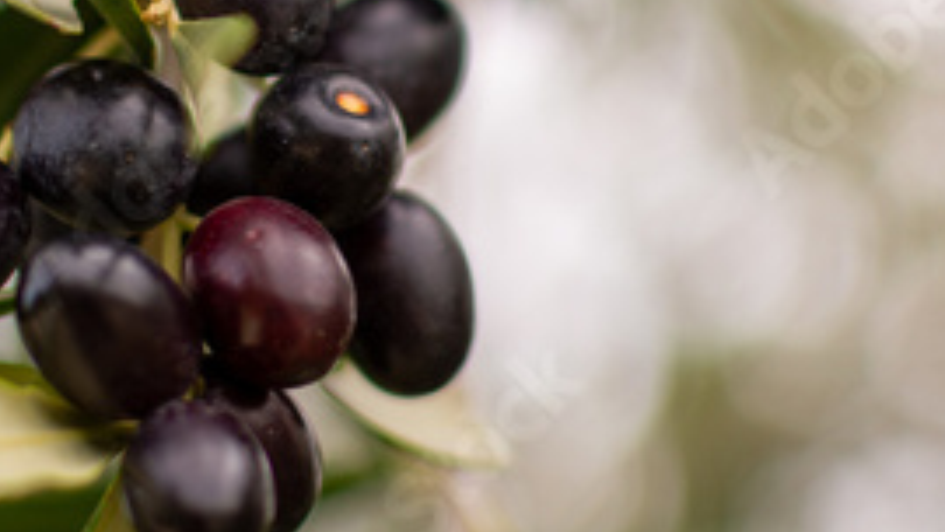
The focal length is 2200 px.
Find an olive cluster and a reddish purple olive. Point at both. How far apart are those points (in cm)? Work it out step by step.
Olive cluster: pixel (232, 208), depth ~ 21.9 cm
Reddish purple olive: pixel (271, 292), depth ~ 20.9 cm
Offset across the image ~ 0.8 cm
Depth offset = 21.9 - 20.9 = 1.0 cm
Straight-line distance = sqrt(offset across the image**2 + depth offset**2) = sqrt(0.8**2 + 1.0**2) = 1.3 cm
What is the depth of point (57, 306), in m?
0.204
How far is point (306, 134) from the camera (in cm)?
22.0
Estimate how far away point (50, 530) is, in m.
0.300
